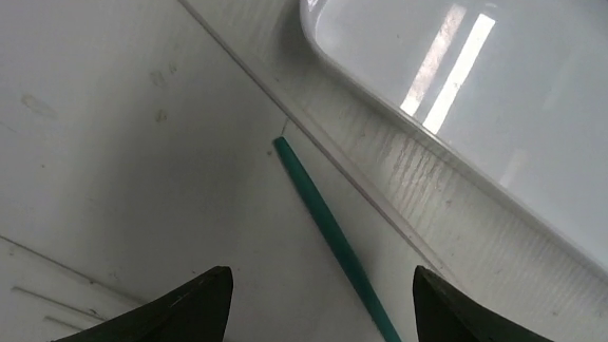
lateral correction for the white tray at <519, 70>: Right.
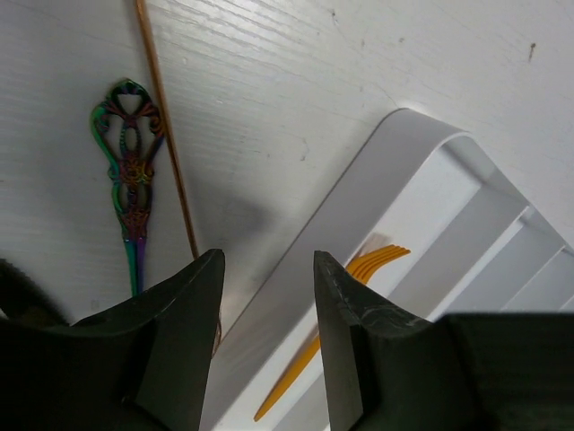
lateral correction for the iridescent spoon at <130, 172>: Left.
